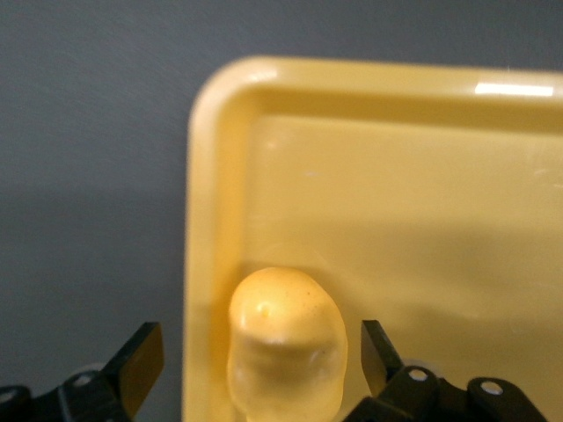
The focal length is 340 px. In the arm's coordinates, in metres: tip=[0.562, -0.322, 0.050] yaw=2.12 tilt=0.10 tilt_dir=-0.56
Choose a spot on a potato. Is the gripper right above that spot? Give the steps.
Potato: at (287, 338)
Going straight down, the gripper lands at: (264, 336)
Error right in the picture ~ 0.010 m
Error up in the picture ~ 0.000 m
Picture right, in the arm's axes = (cos(yaw), sin(yaw)) = (cos(2.12), sin(2.12)) = (-0.522, 0.853)
Picture up, in the arm's axes = (-sin(yaw), cos(yaw)) = (-0.853, -0.522)
Move = error right * picture right + error up * picture up = 0.010 * (-0.522, 0.853) + 0.000 * (-0.853, -0.522) = (-0.005, 0.009) m
Target = tip + move = (0.562, -0.322) + (-0.005, 0.009) = (0.557, -0.313) m
Distance to move = sqrt((-0.005)**2 + 0.009**2) = 0.010 m
Lined up (within 0.02 m)? 0.010 < 0.02, so yes
